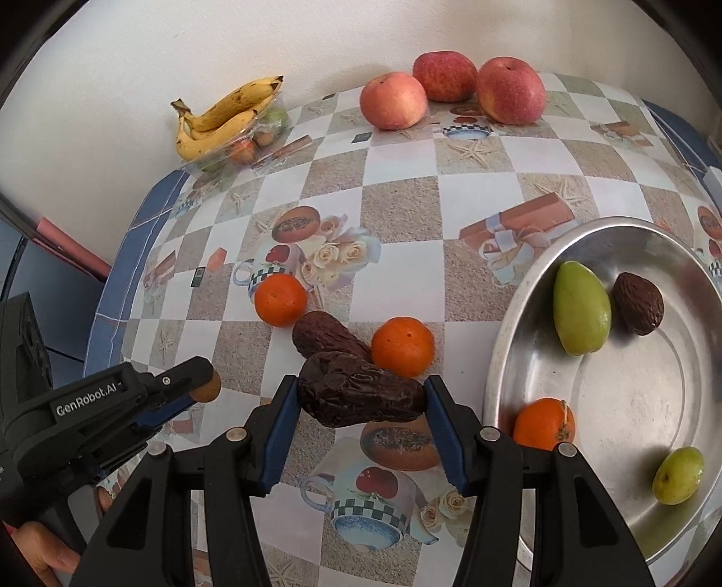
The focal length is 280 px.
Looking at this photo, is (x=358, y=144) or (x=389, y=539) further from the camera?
(x=358, y=144)

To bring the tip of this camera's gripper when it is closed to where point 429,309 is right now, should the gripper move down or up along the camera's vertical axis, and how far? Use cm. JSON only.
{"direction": "up", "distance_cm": 3.7}

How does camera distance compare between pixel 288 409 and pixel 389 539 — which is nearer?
pixel 288 409

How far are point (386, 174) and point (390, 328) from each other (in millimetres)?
148

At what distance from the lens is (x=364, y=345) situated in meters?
0.17

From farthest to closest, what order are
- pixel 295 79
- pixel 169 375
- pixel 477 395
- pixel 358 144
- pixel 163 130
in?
pixel 163 130
pixel 295 79
pixel 358 144
pixel 477 395
pixel 169 375

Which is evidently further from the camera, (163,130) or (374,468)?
(163,130)

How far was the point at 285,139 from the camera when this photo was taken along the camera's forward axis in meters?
0.33

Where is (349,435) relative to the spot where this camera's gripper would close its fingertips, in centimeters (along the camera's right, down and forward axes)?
(-0.8, 4.3, 3.4)

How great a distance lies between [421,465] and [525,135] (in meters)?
0.29

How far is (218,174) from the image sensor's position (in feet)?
1.20

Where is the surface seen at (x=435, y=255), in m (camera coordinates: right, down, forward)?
(0.053, -0.038, 0.186)

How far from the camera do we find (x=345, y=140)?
0.890 ft

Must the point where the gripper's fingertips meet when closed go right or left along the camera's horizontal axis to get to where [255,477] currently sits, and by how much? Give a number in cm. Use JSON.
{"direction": "left", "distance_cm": 3.0}

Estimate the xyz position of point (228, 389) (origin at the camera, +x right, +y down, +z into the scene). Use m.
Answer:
(-0.110, 0.067, 0.208)

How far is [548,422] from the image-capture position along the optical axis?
0.334 ft

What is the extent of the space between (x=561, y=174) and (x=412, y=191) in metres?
0.13

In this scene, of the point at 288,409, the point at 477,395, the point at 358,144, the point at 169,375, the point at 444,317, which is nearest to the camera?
the point at 288,409

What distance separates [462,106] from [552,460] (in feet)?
1.11

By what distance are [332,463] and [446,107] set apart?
0.36 metres

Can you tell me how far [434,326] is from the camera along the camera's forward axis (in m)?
0.17

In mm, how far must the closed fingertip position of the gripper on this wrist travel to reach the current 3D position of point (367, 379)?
23

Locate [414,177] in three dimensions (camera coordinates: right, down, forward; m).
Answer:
(0.046, -0.112, 0.211)

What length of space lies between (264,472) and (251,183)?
331 mm

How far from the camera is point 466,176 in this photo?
0.634 ft

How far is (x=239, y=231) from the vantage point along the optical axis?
0.27 metres

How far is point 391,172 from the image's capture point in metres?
0.22
